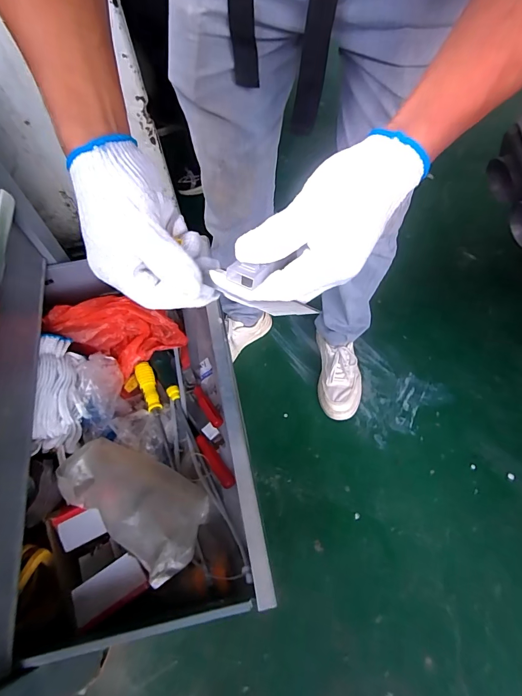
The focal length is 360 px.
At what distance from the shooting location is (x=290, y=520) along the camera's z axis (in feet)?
2.526

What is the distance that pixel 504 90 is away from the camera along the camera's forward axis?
0.783ft

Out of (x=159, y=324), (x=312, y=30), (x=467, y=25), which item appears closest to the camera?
(x=467, y=25)

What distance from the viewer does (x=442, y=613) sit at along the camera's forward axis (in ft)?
2.268

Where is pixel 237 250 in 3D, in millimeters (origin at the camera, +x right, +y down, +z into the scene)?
(-17, -68, 253)

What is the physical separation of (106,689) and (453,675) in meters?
0.604

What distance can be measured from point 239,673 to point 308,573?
20.3 centimetres

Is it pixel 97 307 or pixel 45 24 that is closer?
pixel 45 24

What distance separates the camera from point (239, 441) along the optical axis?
1.644ft

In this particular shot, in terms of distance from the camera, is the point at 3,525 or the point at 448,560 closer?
the point at 3,525

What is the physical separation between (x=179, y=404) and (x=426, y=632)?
24.55 inches

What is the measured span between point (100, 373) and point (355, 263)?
516 mm

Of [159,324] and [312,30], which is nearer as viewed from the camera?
[312,30]

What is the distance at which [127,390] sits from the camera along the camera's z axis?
690 mm

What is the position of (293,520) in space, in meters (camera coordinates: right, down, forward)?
(0.069, 0.365, 0.773)

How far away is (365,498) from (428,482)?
154 millimetres

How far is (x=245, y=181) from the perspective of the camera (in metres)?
0.586

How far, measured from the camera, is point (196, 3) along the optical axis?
405 mm

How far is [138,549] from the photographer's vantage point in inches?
17.71

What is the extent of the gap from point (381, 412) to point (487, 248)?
0.665 m

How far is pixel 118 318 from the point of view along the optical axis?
24.79 inches

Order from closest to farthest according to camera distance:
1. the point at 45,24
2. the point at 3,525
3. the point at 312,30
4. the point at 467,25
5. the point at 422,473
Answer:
the point at 467,25 < the point at 45,24 < the point at 312,30 < the point at 3,525 < the point at 422,473

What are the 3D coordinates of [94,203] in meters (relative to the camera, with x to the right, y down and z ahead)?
(-0.123, -0.107, 0.265)
